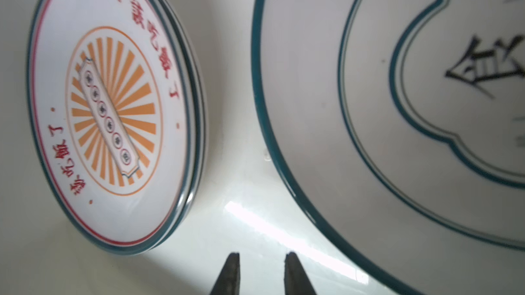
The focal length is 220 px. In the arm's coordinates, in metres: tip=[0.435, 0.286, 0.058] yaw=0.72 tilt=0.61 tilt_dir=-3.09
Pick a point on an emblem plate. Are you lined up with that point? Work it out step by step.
Emblem plate: pixel (423, 82)
Going straight down, the gripper lands at: (288, 226)
Gap right in the picture ≈ 0.056 m
Gap up in the picture ≈ 0.071 m
Picture right, in the arm's axes = (cos(yaw), sin(yaw)) = (cos(0.72), sin(0.72)) = (0.752, 0.659)
Picture up, in the arm's axes = (-sin(yaw), cos(yaw)) = (-0.659, 0.752)
Move = gap right * picture right + gap up * picture up = 0.056 * (0.752, 0.659) + 0.071 * (-0.659, 0.752) = (-0.005, 0.090) m
Goal = tip + move = (0.435, 0.286) + (-0.005, 0.090) = (0.430, 0.376) m
Distance to move = sqrt((-0.005)^2 + 0.090^2) = 0.090 m
Lined up (within 0.02 m)? 0.090 >= 0.02, so no
